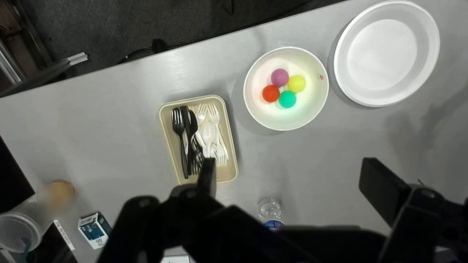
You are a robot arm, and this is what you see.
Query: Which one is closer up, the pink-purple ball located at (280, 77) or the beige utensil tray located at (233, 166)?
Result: pink-purple ball
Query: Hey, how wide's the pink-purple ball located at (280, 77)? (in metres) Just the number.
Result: 0.04
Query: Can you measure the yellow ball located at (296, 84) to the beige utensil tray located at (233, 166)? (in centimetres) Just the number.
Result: 25
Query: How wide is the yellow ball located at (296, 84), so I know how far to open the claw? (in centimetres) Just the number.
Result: 4
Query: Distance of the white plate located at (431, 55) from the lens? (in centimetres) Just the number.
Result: 58
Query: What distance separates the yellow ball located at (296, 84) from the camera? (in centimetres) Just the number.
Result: 59
